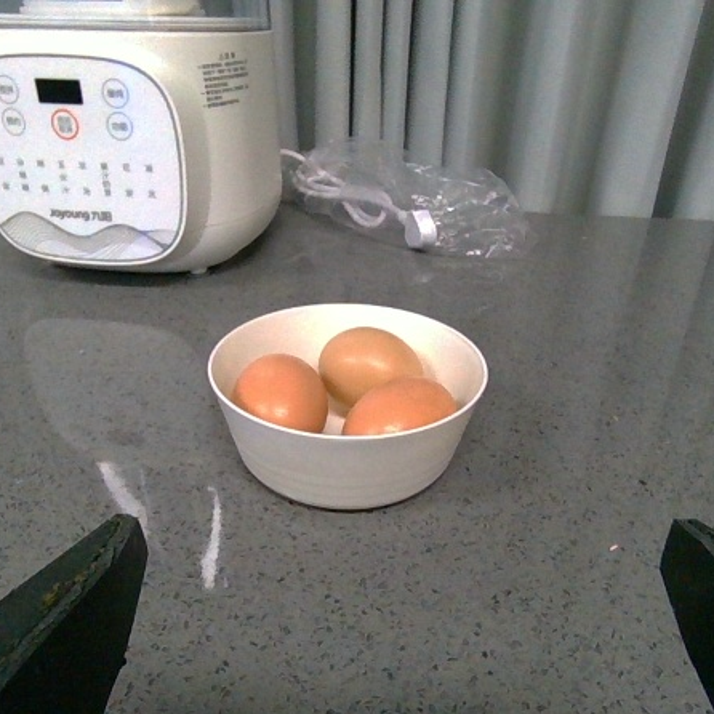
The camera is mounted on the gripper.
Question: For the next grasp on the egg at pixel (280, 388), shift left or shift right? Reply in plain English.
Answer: In this image, the egg at pixel (280, 388) sits on the gripper's left.

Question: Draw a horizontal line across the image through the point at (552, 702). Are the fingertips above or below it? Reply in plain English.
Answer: The fingertips appear above the point at (552, 702) in the image.

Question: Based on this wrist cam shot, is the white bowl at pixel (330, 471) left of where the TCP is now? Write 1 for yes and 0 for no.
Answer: 1

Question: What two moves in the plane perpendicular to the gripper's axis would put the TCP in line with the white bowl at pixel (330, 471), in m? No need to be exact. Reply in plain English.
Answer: Aligning the claw with the white bowl at pixel (330, 471) in the gripper's frame takes 0.01 metres to the left and 0.08 metres down.

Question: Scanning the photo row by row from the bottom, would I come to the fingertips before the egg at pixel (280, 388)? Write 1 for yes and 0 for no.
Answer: 1.

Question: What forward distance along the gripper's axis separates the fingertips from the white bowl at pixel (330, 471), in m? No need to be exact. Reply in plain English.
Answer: Counting only the direction the gripper points, the white bowl at pixel (330, 471) is ahead of the jaw tips by 0.12 metres.

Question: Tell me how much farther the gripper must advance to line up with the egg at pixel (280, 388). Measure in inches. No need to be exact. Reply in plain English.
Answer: The remaining forward travel before the fingers are even with the egg at pixel (280, 388) is 6 inches.

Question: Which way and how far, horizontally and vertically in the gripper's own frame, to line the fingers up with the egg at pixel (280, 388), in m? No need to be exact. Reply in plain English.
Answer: The alignment correction needed for the egg at pixel (280, 388) in the gripper's frame is 0.03 metres to the left and 0.06 metres down.

